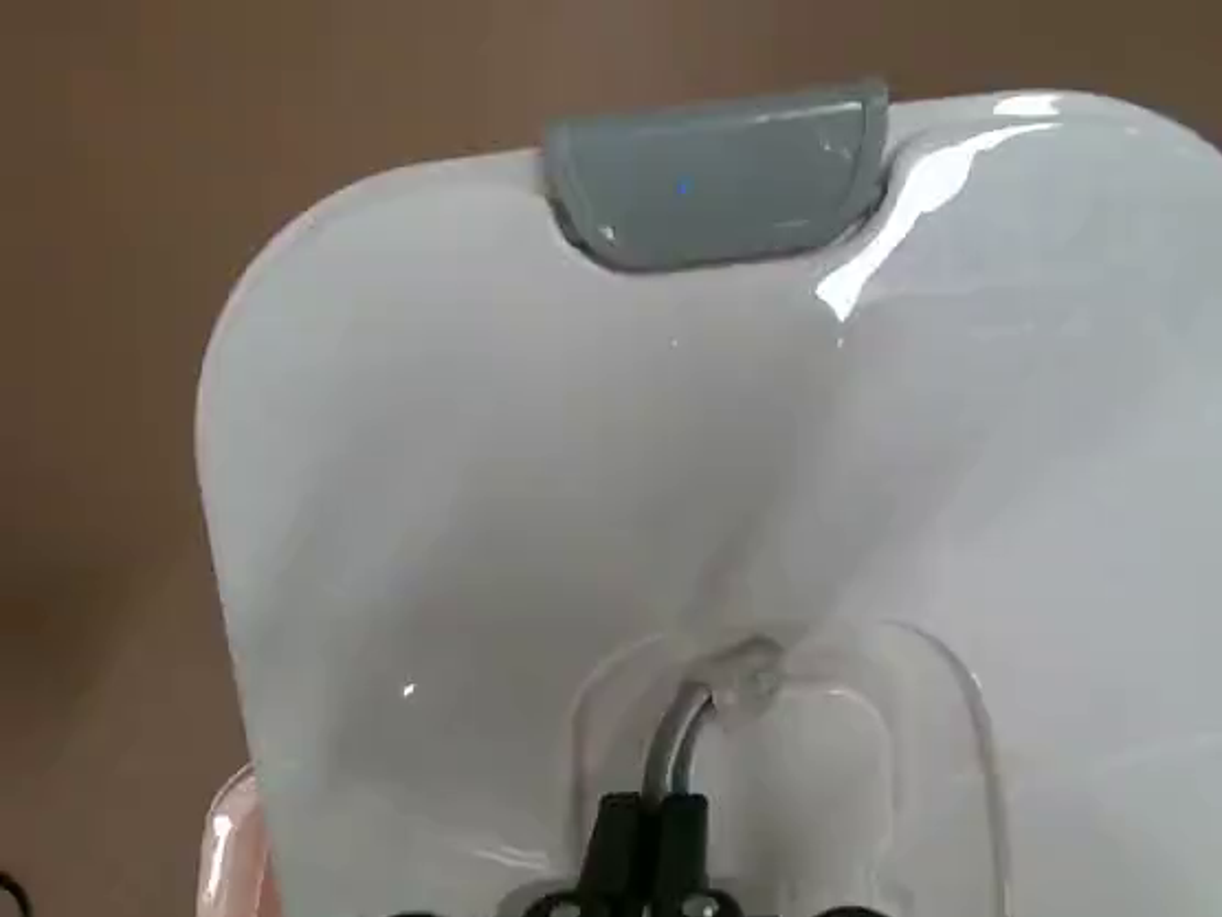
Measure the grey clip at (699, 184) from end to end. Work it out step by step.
True size ≈ 6.0 cm
Opposite edges: (557, 204), (879, 159)
Apparent size = √((879 - 557)² + (204 - 159)²) = 325 px
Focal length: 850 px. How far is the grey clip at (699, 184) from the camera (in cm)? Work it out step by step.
Distance = focal length · true size / apparent size = 850 · 6.0 / 325 = 15.7 cm
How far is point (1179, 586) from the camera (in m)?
0.179
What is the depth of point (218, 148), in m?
0.387
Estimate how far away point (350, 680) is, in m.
0.171
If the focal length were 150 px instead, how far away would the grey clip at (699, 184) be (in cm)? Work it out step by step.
Distance = focal length · true size / apparent size = 150 · 6.0 / 325 = 2.8 cm
